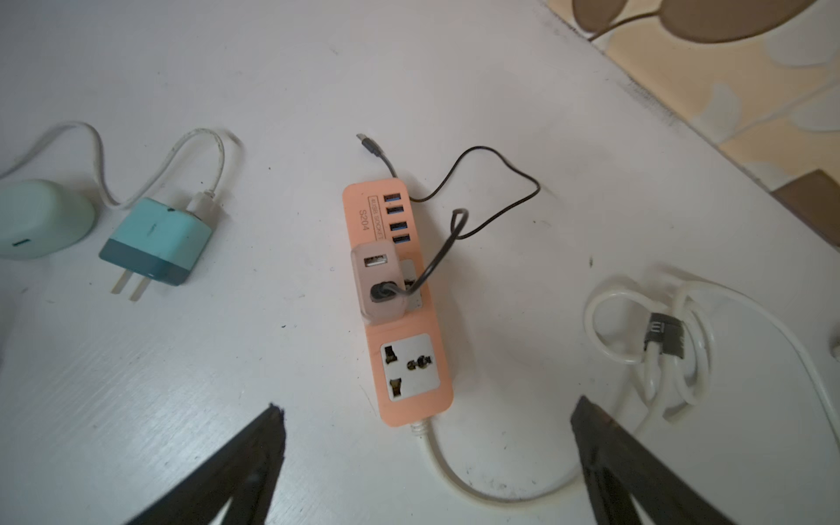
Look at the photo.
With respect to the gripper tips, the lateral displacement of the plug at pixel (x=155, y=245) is 18.1 centimetres to the left.
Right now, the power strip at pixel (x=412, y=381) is 10.2 centimetres from the gripper tips.
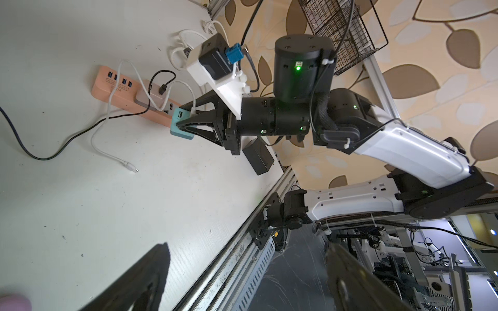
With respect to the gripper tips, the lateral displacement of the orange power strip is 22.7 centimetres to the left.
